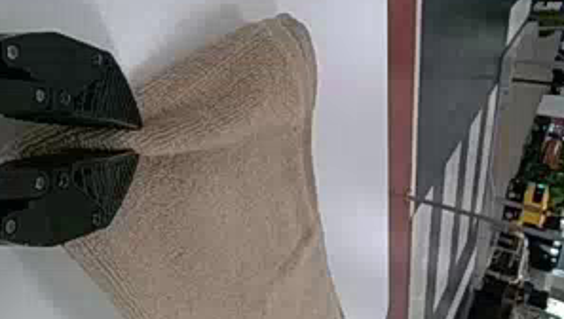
### Please report the distance between the lens and pixel (337, 152). Report lengths in meters.
around 0.41 meters

### how about pixel (414, 25), is it farther than 1 meter from the camera
Reply YES or NO.
YES

### Give me the range from the camera to pixel (523, 118). Report lengths in meters.
around 9.14 meters

